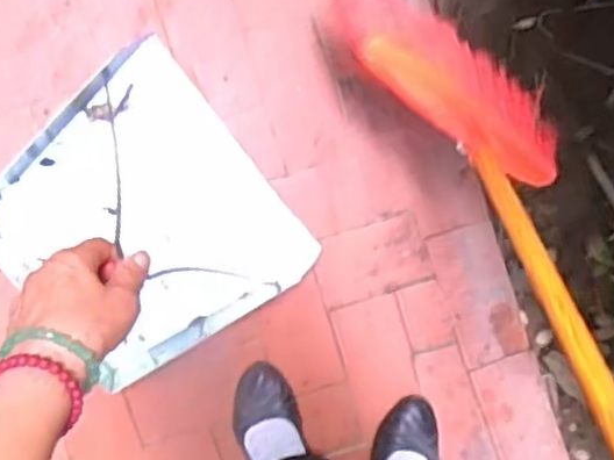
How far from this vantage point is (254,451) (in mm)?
1005

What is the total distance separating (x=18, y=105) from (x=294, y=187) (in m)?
0.365

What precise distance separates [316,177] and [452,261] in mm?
218

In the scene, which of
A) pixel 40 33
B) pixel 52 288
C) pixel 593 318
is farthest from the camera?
pixel 593 318

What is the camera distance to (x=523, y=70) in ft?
3.460

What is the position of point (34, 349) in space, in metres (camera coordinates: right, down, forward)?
(-0.138, 0.060, 0.378)

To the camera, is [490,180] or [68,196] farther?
[68,196]

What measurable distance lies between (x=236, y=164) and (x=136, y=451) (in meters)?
0.408

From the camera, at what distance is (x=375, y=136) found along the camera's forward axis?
1.004 metres

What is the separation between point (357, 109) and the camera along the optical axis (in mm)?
997

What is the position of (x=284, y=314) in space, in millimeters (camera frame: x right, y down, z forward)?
(-30, 111, 1007)

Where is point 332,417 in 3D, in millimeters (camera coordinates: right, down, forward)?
(33, 257, 1055)

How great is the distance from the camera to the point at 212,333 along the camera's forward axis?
948 mm

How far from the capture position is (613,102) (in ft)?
3.572

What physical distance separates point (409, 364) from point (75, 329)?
0.721m

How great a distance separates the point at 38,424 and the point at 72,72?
673 mm

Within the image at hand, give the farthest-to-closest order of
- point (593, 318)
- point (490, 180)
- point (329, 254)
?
point (593, 318), point (329, 254), point (490, 180)

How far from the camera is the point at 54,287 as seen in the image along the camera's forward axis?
41.7 cm

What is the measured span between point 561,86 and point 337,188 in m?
0.340

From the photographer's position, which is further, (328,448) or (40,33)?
(328,448)

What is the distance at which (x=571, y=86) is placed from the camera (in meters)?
1.072

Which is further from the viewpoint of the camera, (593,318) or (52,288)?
(593,318)

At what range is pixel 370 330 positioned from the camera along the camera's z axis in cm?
104.1
